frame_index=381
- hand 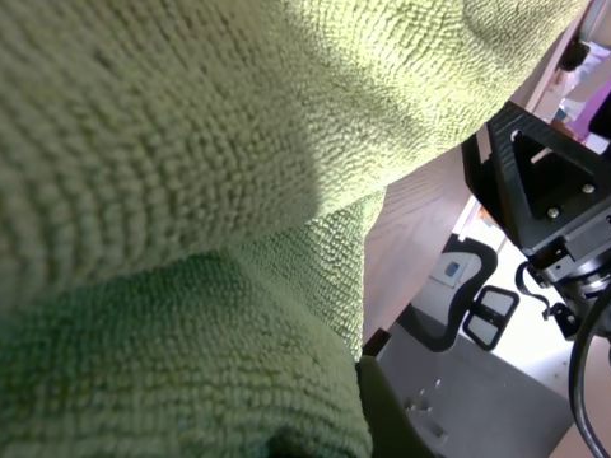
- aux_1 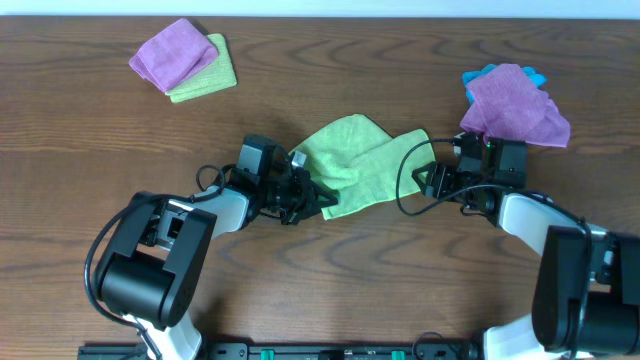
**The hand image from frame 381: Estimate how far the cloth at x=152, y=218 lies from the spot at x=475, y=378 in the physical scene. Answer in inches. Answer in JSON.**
{"result_in": 121.6}

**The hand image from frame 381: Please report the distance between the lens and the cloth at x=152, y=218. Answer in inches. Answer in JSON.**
{"result_in": 2.4}

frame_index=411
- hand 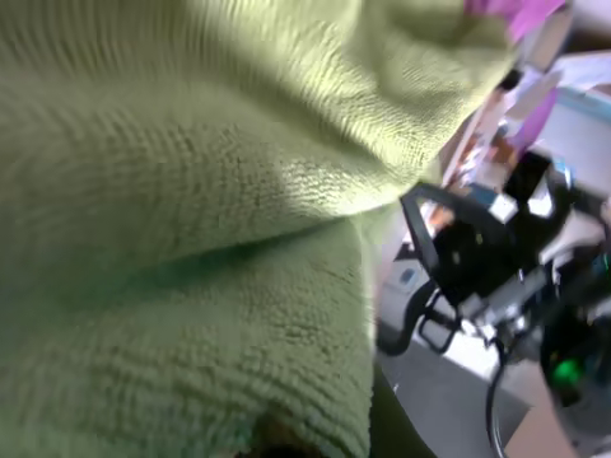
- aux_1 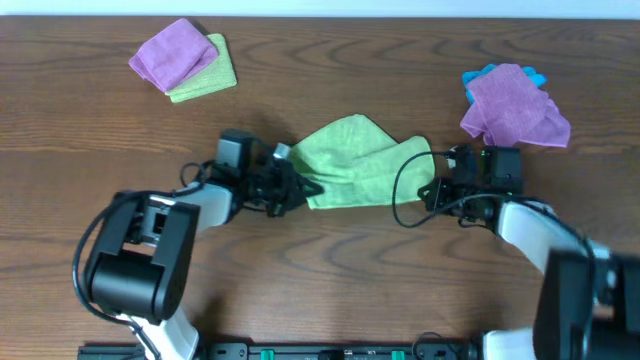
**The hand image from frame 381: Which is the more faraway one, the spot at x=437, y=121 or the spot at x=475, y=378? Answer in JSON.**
{"result": "spot at x=475, y=378"}

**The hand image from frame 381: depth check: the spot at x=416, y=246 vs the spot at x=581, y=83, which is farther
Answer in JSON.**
{"result": "spot at x=581, y=83"}

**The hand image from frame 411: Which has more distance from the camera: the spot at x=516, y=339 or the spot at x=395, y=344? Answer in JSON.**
{"result": "spot at x=395, y=344"}

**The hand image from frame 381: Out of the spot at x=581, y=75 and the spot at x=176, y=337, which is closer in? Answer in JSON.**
{"result": "spot at x=176, y=337"}

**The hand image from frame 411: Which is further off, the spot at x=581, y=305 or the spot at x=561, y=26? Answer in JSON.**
{"result": "spot at x=561, y=26"}

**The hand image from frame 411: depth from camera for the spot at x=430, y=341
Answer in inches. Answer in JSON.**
{"result_in": 71.4}

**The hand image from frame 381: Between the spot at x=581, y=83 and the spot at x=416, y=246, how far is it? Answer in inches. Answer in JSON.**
{"result_in": 36.2}

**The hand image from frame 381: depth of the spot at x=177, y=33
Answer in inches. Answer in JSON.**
{"result_in": 2.8}

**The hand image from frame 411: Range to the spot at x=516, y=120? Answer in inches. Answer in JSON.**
{"result_in": 45.9}

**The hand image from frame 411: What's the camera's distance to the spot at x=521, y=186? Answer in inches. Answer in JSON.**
{"result_in": 11.8}

